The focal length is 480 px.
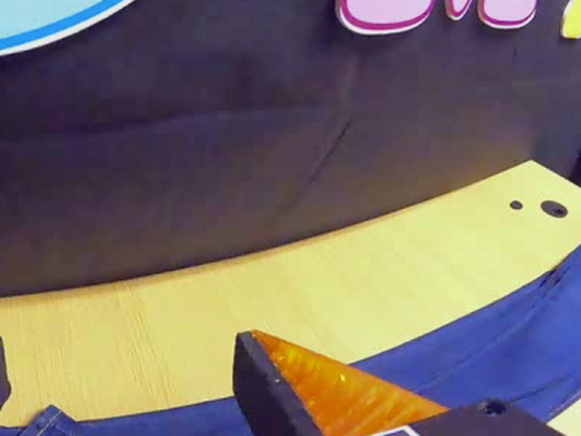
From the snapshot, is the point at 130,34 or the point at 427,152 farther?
the point at 427,152

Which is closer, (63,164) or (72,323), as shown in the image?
(63,164)

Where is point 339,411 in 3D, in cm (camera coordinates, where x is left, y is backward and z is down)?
(-1.6, -11.1, 5.5)

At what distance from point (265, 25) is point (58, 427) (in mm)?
407

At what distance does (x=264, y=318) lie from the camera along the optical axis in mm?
505

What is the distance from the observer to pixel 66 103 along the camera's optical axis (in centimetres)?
25.3

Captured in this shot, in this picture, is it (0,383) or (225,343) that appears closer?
(0,383)

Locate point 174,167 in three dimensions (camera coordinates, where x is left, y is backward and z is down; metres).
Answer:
(0.089, -0.350, -0.044)

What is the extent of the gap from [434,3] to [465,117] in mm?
206

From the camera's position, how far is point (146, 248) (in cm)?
42.9

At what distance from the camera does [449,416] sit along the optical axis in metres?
0.098

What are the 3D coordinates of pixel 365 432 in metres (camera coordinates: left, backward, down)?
(-0.022, -0.101, 0.057)

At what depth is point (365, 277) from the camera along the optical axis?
0.576 meters

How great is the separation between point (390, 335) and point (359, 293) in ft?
0.230

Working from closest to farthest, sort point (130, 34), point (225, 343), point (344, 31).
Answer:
1. point (130, 34)
2. point (344, 31)
3. point (225, 343)

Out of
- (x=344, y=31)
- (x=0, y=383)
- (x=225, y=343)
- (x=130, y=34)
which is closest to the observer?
(x=0, y=383)

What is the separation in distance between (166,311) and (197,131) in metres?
0.245

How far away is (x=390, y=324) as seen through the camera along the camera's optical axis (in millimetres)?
534

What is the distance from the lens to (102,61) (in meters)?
0.240

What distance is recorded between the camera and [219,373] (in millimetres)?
446

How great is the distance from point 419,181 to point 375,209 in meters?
0.073

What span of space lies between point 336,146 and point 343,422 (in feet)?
1.163

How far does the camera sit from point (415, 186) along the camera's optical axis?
0.606 metres
